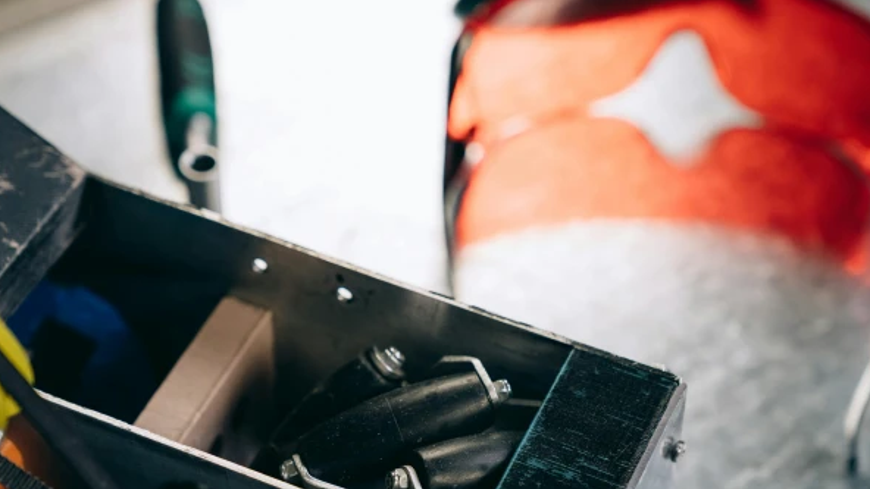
In camera coordinates, the spot at (676, 87) has a depth of 26.2 inches.
Of the metal clamp at (324, 486) and the orange safety goggle at (745, 169), the more remote from the camera is the orange safety goggle.
The green-handled screwdriver at (190, 96) sits 22.4 inches from the camera.
When the wood block inside box at (215, 376) and the spot at (497, 247) are compared by distance to the camera, the closer is the wood block inside box at (215, 376).
The spot at (573, 169) has a depth from the camera of 25.0 inches.
Seen from the camera, the spot at (722, 469) lies at a depth of 21.9 inches.
